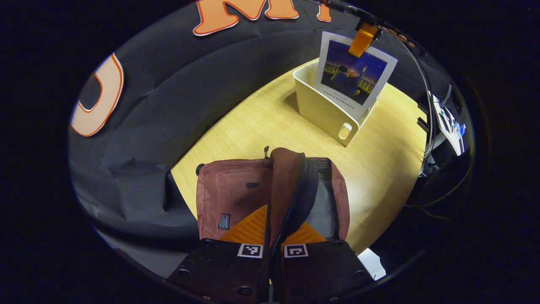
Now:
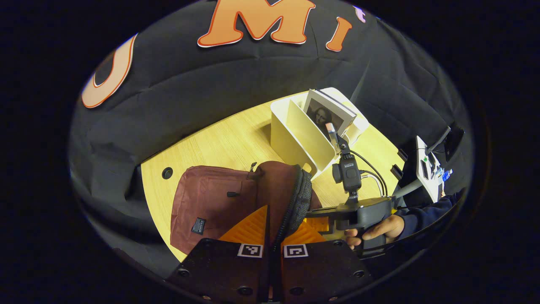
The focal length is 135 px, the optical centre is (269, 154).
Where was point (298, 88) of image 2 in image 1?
[305, 58]
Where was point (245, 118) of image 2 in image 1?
[264, 95]
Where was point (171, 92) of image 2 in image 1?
[181, 85]
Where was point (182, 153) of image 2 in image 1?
[211, 146]
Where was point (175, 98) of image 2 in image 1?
[188, 90]
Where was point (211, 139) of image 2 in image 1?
[237, 124]
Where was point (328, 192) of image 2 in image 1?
[368, 151]
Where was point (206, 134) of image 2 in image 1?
[229, 120]
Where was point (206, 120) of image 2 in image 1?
[226, 106]
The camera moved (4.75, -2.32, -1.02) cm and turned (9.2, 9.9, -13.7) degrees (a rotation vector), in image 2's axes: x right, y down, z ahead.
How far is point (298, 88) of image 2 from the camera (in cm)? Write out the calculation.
In image 1: (305, 58)
Lens distortion: too large to triangulate
Estimated depth: about 59.8 cm
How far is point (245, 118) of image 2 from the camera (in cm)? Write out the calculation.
In image 1: (264, 95)
Lens distortion: too large to triangulate
Estimated depth: about 56.3 cm
